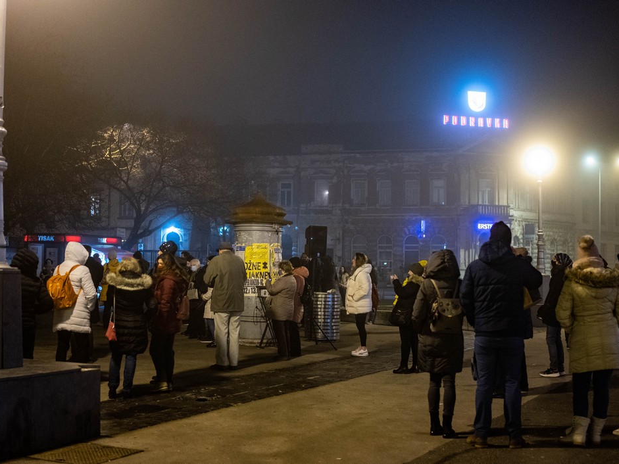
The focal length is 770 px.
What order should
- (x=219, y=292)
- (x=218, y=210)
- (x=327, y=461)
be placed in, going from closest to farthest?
(x=327, y=461) < (x=219, y=292) < (x=218, y=210)

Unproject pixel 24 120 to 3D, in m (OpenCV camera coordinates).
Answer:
(-8.04, -3.15, 21.56)

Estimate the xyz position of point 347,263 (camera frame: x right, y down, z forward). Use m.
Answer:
(3.03, 2.48, 61.08)

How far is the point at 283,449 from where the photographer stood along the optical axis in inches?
263

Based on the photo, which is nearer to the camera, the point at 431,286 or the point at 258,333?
the point at 431,286

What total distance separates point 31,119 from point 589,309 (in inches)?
731

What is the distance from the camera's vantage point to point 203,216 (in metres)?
45.9

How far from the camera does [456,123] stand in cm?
6582

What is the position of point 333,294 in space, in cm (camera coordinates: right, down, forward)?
(48, 125, 1549)

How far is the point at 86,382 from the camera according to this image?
6780 millimetres

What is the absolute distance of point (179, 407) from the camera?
860 cm

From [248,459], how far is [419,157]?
192ft

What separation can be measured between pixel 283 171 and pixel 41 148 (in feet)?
143

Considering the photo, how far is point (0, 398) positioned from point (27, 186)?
18.5 meters

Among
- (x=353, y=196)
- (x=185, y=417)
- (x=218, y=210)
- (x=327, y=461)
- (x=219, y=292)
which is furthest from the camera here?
(x=353, y=196)

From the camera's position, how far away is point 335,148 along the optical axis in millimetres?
64538

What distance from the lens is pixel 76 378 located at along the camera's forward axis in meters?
6.69

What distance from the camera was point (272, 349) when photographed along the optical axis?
14554 mm

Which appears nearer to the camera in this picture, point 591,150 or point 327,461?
point 327,461

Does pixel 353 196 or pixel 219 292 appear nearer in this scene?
pixel 219 292

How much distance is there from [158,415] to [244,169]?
4619 centimetres

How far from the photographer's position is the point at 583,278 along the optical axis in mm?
6861

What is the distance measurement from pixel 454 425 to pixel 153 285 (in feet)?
12.7
